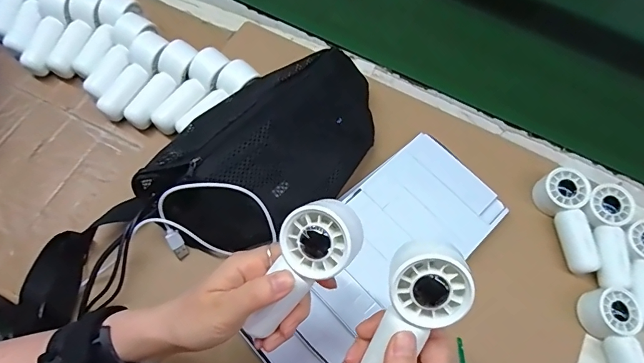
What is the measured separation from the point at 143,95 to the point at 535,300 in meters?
0.494

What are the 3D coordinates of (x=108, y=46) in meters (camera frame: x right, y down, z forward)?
(-0.244, -0.153, 0.489)

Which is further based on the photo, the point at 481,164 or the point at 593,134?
the point at 593,134

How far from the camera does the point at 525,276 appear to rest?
46.9 cm

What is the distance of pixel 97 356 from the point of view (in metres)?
0.280

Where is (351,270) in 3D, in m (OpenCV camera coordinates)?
(0.029, 0.090, 0.408)

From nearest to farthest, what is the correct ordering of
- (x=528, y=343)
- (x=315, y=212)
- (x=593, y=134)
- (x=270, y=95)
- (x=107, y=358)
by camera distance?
(x=315, y=212) → (x=107, y=358) → (x=270, y=95) → (x=528, y=343) → (x=593, y=134)

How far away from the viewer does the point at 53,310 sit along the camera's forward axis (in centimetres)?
38.9

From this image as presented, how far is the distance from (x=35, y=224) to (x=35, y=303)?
84mm

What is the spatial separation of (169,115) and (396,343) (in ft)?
1.142

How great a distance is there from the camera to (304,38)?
569mm

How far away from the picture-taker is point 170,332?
0.269 metres

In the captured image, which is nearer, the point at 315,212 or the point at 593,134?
the point at 315,212

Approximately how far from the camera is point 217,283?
0.272m

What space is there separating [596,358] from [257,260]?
1.194ft

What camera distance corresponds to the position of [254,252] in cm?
28.7

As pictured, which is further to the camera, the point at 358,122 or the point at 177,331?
the point at 358,122

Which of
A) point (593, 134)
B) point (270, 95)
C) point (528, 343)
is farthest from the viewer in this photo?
point (593, 134)

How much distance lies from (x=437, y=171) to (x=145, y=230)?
1.055ft

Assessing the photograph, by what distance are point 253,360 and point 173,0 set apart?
467 millimetres

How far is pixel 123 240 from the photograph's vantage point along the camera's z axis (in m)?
0.391

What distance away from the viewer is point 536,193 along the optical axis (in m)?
0.462

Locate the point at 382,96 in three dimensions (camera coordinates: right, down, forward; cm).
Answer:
(7.2, -9.9, 50.4)
